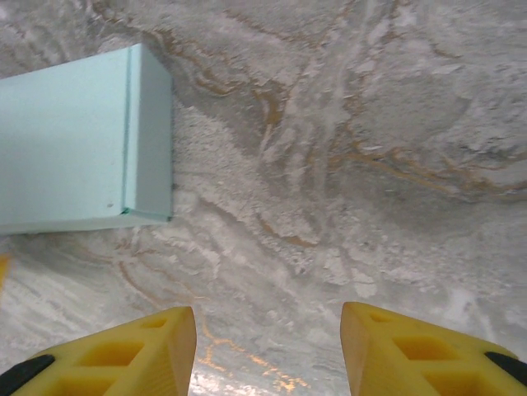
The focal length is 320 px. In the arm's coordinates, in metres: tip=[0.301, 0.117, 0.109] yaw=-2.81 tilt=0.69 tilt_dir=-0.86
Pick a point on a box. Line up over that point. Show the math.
Box: pixel (86, 123)
Where the gripper would land: (315, 291)
Gap right in the picture ≈ -0.125 m
Gap up in the picture ≈ 0.099 m
Picture right, in the arm's axes = (cos(yaw), sin(yaw)) = (cos(-2.81), sin(-2.81)) = (-0.946, -0.326)
Picture up, in the arm's axes = (-sin(yaw), cos(yaw)) = (0.326, -0.946)
Move = gap right * picture right + gap up * picture up = -0.125 * (-0.946, -0.326) + 0.099 * (0.326, -0.946) = (0.151, -0.053) m
Target = tip + move = (0.301, 0.117) + (0.151, -0.053) = (0.452, 0.064) m
Distance to move = sqrt(0.151^2 + (-0.053)^2) = 0.160 m
Lined up to begin with (within 0.02 m)? 0.160 >= 0.02, so no
